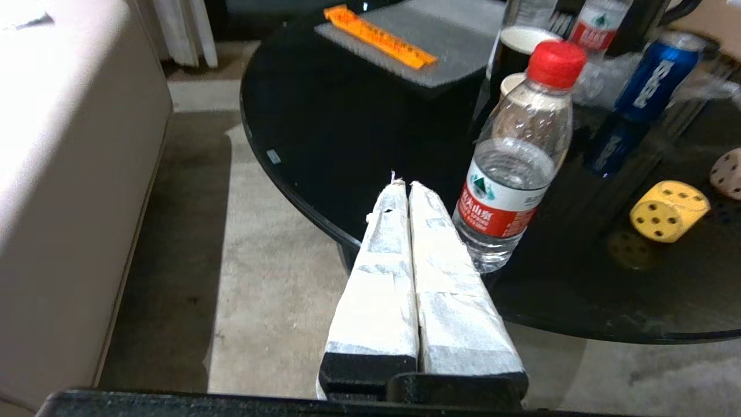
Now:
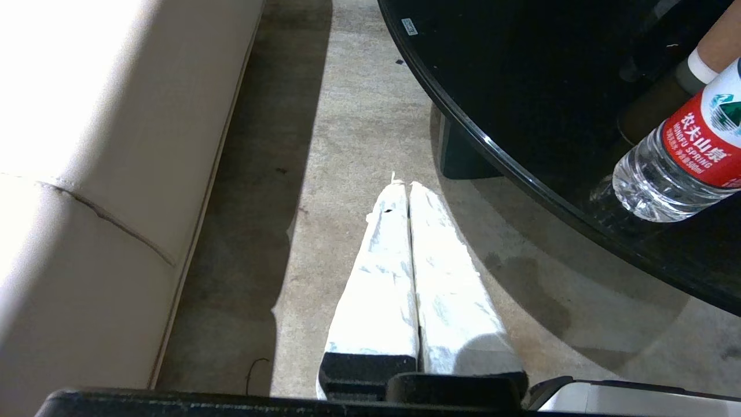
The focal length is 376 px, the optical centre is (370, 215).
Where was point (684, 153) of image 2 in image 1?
[471, 218]
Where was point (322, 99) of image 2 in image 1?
[229, 224]
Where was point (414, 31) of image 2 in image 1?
[278, 160]
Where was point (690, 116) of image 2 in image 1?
[465, 191]
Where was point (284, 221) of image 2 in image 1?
[199, 352]
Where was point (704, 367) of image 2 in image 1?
[618, 397]
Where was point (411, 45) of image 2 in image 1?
[277, 171]
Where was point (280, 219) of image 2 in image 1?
[194, 351]
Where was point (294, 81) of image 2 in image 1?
[200, 213]
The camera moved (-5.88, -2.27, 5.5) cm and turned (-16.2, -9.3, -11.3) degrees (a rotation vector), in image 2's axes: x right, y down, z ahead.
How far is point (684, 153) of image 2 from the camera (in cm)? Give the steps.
Match in image 1: (471, 218)
Lens distortion: small
Without the rotation = (471, 218) rotated by (16.2, 9.3, 11.3) degrees = (553, 135)
Parallax in x = 553 - 684 = -131 px
Pixels from centre = 553 - 370 = 183 px
Depth = (focal length × move right - pixels from centre × move ahead) / parallax = (376 × (-5.88) - 183 × 5.5) / (-131) = (-2210.88 - 1006.5) / (-131) = -3217.38 / (-131) = 24.6 cm
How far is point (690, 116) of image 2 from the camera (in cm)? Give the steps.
Match in image 1: (465, 191)
Lens distortion: small
Without the rotation = (465, 191) rotated by (16.2, 9.3, 11.3) degrees = (555, 103)
Parallax in x = 555 - 690 = -135 px
Pixels from centre = 555 - 370 = 185 px
Depth = (focal length × move right - pixels from centre × move ahead) / parallax = (376 × (-5.88) - 185 × 5.5) / (-135) = (-2210.88 - 1017.5) / (-135) = -3228.38 / (-135) = 23.9 cm
